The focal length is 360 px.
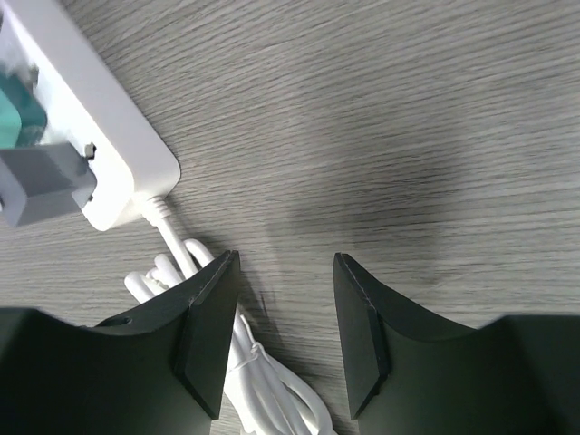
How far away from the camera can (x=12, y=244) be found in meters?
0.293

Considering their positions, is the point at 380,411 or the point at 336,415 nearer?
the point at 380,411

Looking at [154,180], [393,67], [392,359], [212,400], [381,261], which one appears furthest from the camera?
[154,180]

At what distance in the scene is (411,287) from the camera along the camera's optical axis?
0.493 ft

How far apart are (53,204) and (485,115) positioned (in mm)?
184

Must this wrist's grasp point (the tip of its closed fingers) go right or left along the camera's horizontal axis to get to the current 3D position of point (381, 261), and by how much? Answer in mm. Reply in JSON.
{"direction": "right", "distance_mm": 41}

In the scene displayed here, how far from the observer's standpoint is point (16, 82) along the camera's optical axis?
17.6cm

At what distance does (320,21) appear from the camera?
5.39 inches

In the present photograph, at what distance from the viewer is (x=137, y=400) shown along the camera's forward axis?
60 millimetres

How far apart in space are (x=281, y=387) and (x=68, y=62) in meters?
0.193

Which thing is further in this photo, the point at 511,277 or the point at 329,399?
the point at 329,399

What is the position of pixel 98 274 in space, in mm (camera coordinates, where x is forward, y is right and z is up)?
(250, -137, -40)

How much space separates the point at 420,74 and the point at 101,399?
13.1 centimetres

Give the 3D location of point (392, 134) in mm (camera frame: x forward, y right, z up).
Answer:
(137, 39, 32)

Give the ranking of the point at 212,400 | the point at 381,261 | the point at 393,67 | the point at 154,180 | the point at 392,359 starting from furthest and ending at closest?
the point at 154,180
the point at 381,261
the point at 393,67
the point at 212,400
the point at 392,359

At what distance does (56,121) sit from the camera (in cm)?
17.9

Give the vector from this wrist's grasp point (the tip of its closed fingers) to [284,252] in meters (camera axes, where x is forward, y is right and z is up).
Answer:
(0.025, -0.001, 0.001)

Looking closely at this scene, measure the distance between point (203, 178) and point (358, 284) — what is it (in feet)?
0.361

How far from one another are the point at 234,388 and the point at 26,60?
0.624ft

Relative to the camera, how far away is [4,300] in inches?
12.93

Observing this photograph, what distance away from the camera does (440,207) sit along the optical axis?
0.136 metres

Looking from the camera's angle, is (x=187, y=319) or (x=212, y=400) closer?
(x=187, y=319)

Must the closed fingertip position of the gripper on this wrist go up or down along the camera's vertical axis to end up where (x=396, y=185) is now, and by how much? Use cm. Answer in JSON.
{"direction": "up", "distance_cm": 3.1}

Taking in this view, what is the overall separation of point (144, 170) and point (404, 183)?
121 millimetres

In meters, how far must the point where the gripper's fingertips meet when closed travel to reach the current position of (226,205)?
0.051

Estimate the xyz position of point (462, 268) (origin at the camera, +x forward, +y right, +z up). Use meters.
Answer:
(0.139, 0.067, -0.020)

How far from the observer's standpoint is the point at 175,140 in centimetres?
18.5
